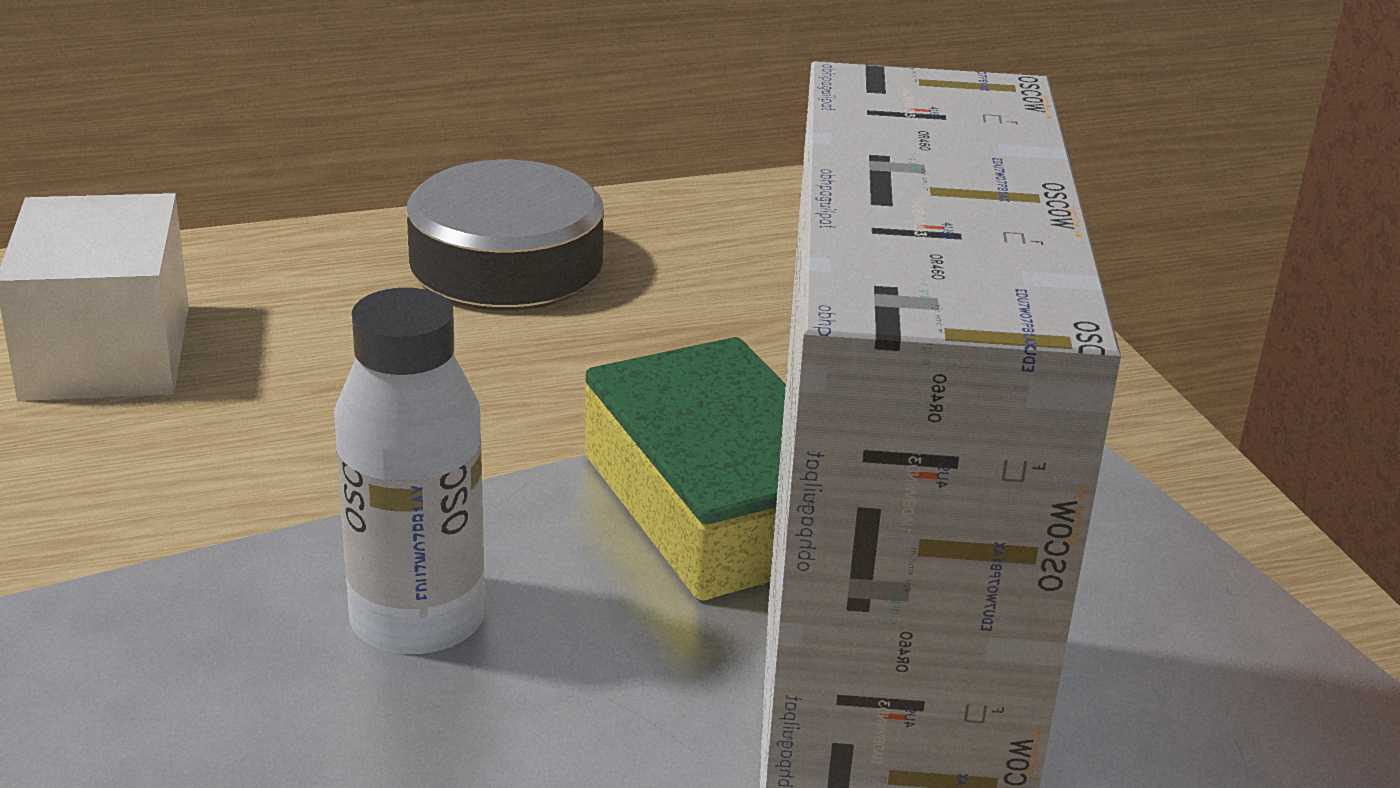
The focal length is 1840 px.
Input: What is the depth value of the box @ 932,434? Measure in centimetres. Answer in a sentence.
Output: The camera is 39.3 cm from the box @ 932,434.
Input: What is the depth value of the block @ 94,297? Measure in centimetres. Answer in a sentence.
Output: The camera is 68.8 cm from the block @ 94,297.
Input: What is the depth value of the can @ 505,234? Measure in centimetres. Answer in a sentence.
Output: The camera is 76.6 cm from the can @ 505,234.
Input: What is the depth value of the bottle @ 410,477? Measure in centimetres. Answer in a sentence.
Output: The camera is 55.2 cm from the bottle @ 410,477.
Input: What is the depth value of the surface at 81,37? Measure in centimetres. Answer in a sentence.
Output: The camera is 332.4 cm from the surface at 81,37.
